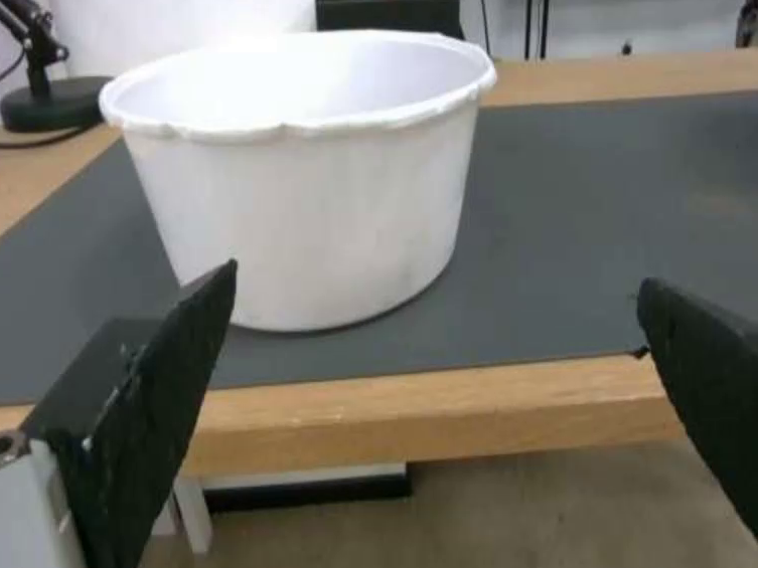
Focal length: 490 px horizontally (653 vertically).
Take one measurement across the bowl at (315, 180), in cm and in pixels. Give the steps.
Physical span ≈ 17.3 cm
Edge pixels: (144, 191), (467, 172)
Apparent span = sqrt((467 - 144)^2 + (191 - 172)^2) = 324 px
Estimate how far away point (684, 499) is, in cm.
112.2
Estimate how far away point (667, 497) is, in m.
1.127
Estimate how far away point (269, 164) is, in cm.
21.5
